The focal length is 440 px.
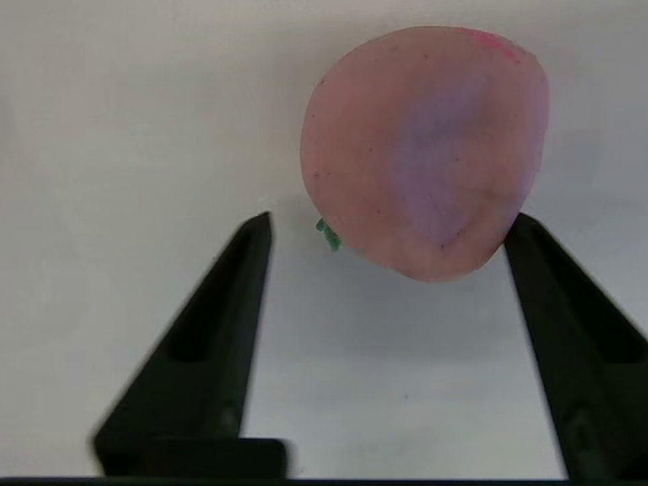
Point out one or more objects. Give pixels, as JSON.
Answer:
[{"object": "peach", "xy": [425, 148]}]

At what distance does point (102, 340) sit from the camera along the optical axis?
0.617ft

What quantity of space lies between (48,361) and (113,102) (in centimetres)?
12.1

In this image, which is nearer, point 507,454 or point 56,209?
point 56,209

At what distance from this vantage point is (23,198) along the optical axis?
160 mm

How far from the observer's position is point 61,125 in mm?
153

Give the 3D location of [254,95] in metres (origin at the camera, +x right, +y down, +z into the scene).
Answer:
(-0.026, -0.054, 0.160)

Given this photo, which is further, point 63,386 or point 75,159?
point 63,386

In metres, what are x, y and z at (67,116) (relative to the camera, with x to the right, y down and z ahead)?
(-0.094, -0.047, 0.153)

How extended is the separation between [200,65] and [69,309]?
11.7 centimetres

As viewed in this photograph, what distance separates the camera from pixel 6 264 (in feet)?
0.551

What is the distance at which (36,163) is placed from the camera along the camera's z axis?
15.7cm

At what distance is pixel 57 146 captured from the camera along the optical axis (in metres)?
0.155

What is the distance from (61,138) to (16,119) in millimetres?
17

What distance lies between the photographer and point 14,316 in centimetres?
17.7

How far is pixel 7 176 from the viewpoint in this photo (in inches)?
6.16

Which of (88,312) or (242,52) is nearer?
(242,52)

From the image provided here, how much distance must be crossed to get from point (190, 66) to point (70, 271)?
0.097m
